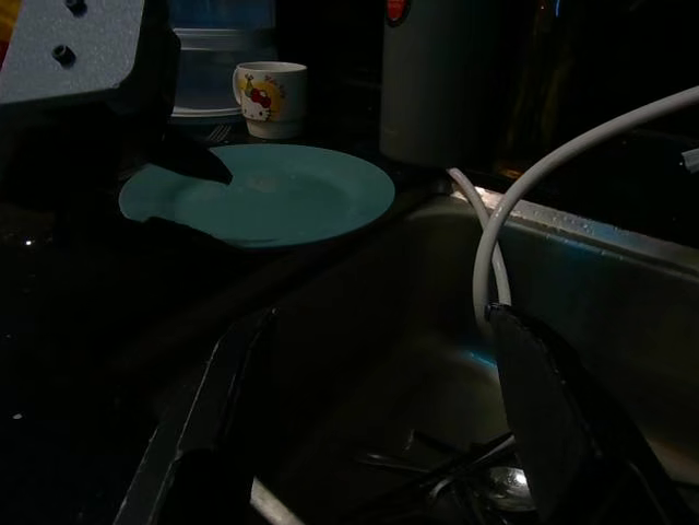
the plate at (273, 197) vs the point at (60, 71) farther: the plate at (273, 197)
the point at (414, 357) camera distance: 51.7 centimeters
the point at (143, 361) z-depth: 24.9 centimeters
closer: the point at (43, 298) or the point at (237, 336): the point at (237, 336)
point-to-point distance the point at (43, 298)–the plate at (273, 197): 19.7 centimeters
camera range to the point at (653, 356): 41.1 centimeters
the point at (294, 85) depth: 53.0 centimeters
